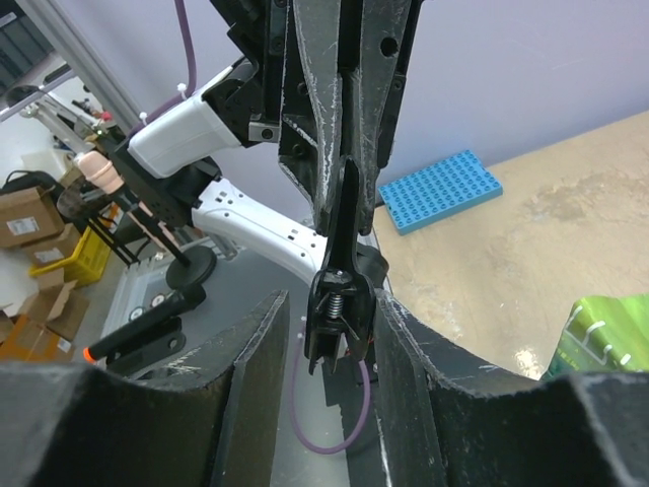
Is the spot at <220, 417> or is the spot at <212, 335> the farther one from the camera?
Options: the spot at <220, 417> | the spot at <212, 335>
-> the spot at <212, 335>
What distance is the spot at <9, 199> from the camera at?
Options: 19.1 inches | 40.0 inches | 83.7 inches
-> 83.7 inches
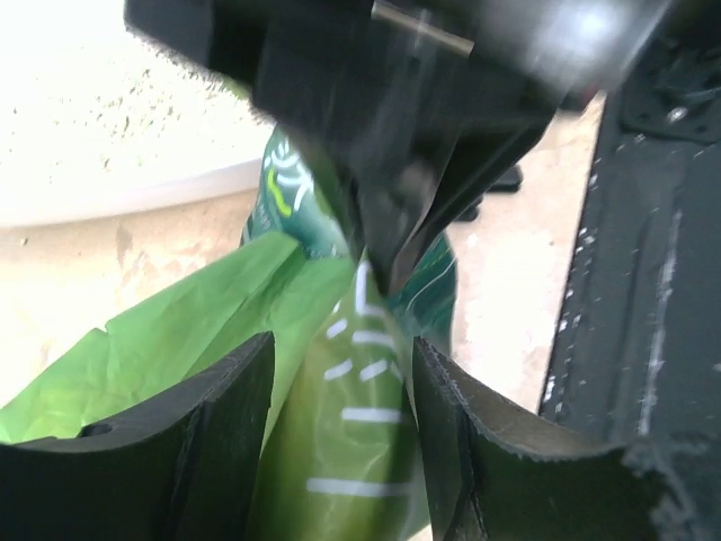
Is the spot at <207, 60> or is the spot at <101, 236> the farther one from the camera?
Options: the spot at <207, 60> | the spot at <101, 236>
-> the spot at <101, 236>
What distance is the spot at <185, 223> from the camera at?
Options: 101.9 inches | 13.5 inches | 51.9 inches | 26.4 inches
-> 13.5 inches
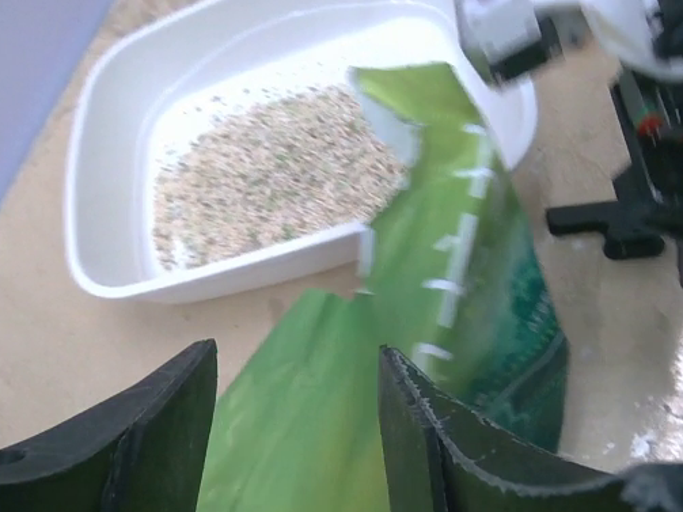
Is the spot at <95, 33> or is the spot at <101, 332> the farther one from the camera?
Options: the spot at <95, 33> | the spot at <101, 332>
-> the spot at <95, 33>
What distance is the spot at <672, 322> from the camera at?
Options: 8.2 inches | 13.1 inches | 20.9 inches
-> 13.1 inches
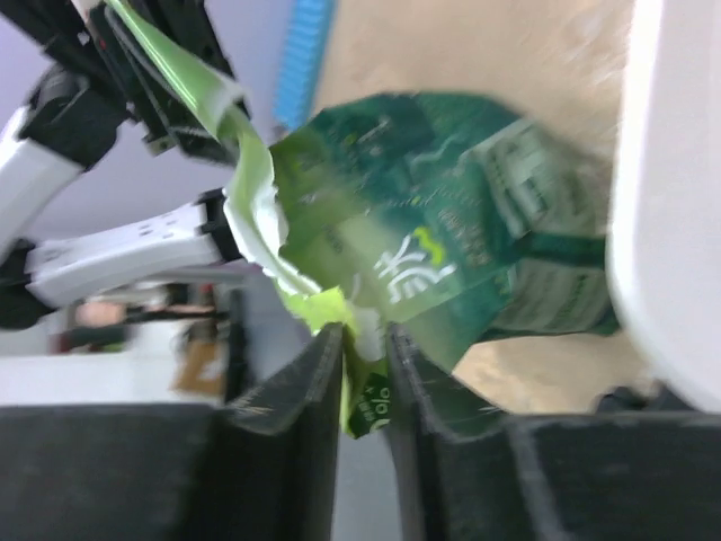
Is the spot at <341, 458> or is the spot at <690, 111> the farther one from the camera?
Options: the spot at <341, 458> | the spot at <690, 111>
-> the spot at <341, 458>
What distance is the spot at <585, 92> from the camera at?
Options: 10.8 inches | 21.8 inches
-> 10.8 inches
